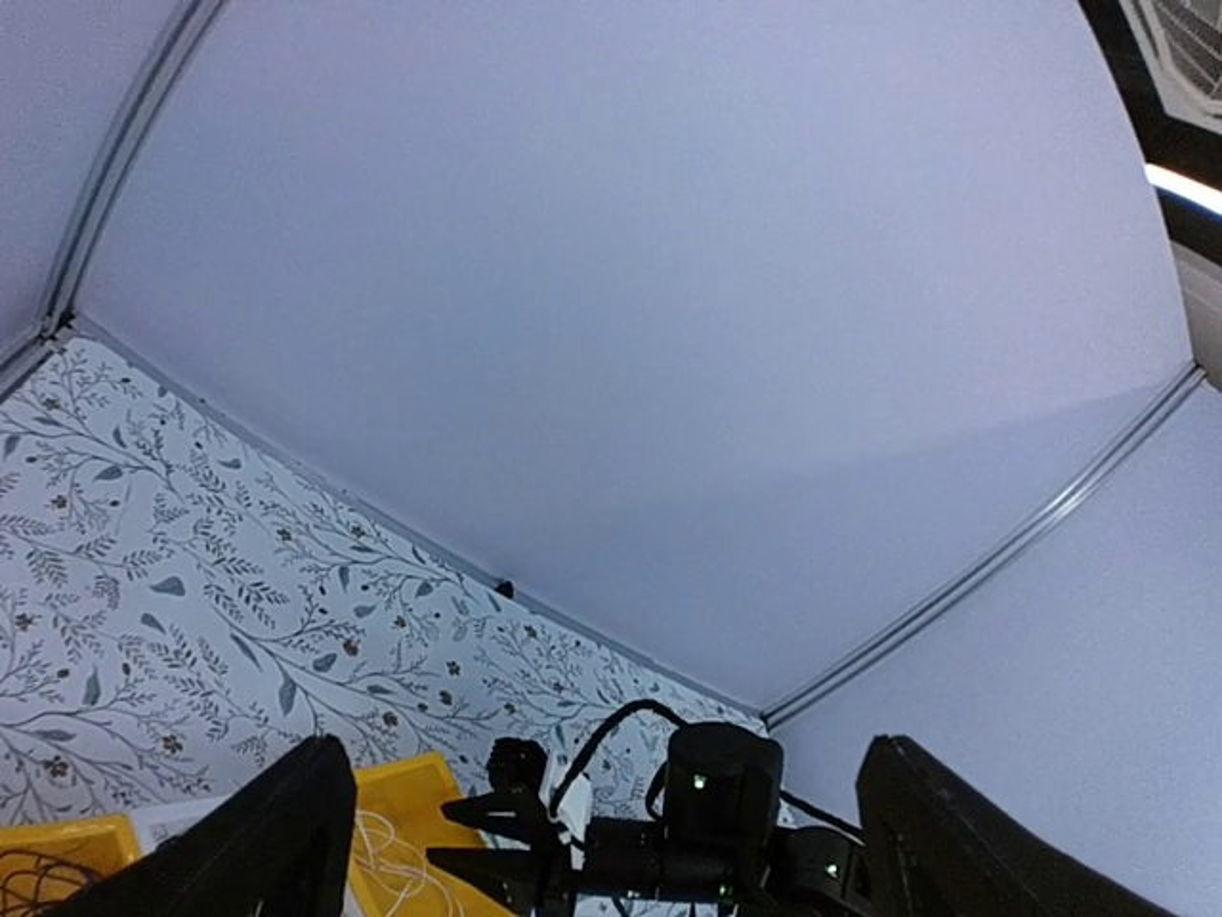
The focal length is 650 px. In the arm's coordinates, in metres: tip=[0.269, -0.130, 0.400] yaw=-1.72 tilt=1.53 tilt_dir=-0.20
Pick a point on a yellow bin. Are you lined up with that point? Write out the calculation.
Yellow bin: at (405, 791)
Where the gripper would land if lowered vertically: below the image
Offset right in the image: about 0.139 m
Offset up in the image: about 0.195 m
Image right, in the arm's axes = (cos(yaw), sin(yaw)) = (cos(-1.72), sin(-1.72)) = (-0.149, -0.989)
Image up, in the arm's axes = (-sin(yaw), cos(yaw)) = (0.989, -0.149)
Move = offset right * image right + offset up * image up = 0.139 * (-0.149, -0.989) + 0.195 * (0.989, -0.149) = (0.172, -0.167) m
Target = tip + move = (0.269, -0.130) + (0.172, -0.167) = (0.441, -0.297) m
Length of the move = sqrt(0.172^2 + (-0.167)^2) = 0.240 m
Lined up (within 0.02 m)? 0.240 >= 0.02, so no
